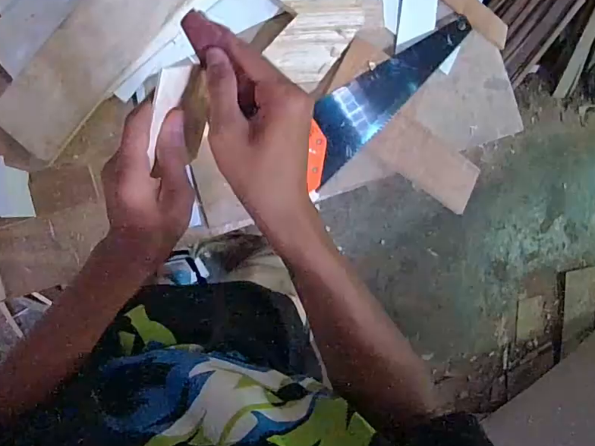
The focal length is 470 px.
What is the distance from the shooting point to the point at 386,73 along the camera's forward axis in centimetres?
71.9

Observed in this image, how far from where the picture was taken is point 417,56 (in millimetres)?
743

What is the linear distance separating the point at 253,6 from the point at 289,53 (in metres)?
0.094

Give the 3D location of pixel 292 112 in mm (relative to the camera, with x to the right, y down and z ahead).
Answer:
(-2, -71, 299)

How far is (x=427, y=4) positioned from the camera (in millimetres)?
733

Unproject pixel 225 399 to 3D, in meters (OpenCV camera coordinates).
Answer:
(-0.047, 0.129, 0.321)

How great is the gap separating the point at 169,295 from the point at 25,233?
255 millimetres

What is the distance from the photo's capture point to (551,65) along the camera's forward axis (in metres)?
1.659

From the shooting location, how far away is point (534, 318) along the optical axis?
1.620 metres

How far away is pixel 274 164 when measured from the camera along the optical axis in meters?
0.300

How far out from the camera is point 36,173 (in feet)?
1.889

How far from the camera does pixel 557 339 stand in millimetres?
1670

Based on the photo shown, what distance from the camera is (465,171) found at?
2.455ft

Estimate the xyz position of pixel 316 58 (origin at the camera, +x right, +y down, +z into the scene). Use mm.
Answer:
(35, -244, 674)
